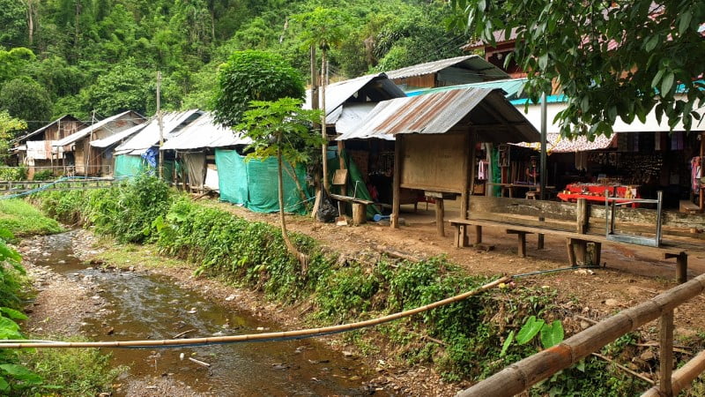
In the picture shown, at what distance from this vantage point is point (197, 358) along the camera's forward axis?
24.5ft

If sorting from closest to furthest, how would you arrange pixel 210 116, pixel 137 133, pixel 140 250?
pixel 140 250
pixel 210 116
pixel 137 133

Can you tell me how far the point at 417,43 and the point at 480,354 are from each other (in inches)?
920

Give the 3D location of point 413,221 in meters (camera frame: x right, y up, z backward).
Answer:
(1.53, -0.59, -12.09)

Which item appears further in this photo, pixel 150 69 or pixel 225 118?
pixel 150 69

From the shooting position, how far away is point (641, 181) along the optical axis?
12.7 metres

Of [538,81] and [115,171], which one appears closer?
[538,81]

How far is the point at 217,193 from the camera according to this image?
18422 millimetres

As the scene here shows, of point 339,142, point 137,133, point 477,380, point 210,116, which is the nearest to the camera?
point 477,380

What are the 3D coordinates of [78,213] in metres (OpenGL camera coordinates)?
(-12.04, -0.64, -21.23)

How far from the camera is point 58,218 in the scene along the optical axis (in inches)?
866

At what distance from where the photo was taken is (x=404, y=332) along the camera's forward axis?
7207 millimetres

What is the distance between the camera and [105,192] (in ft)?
64.9

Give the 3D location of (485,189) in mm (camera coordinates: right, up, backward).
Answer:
(4064, 284, -14789)

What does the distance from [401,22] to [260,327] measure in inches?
923

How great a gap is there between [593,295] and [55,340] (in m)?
8.04

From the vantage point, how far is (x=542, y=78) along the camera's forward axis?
498 cm

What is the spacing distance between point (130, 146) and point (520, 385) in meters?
26.3

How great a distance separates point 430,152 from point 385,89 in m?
5.52

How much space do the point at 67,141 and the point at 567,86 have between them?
33.2m

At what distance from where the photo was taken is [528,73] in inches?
211

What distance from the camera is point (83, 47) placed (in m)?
47.2

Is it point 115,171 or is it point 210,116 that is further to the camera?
point 115,171
